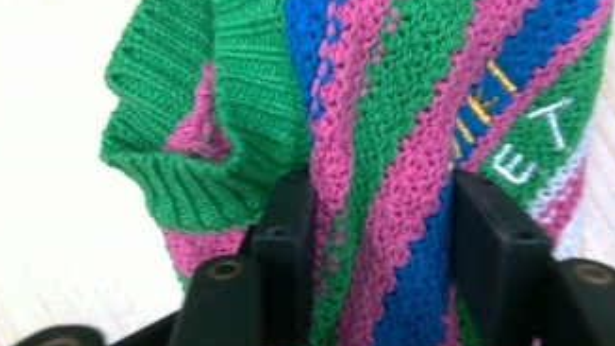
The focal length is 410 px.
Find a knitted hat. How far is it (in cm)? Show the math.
Location: (391, 63)
Edge pixels: (123, 171), (583, 171)
Size in pixels = 583 − 123 = 460 px
Physical size ≈ 10.6 cm
Distance from the camera = focal length × physical size ÷ size in pixels = 410 × 10.6 ÷ 460 = 9.4 cm
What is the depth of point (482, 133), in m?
0.092
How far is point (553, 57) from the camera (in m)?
0.088
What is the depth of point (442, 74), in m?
0.085
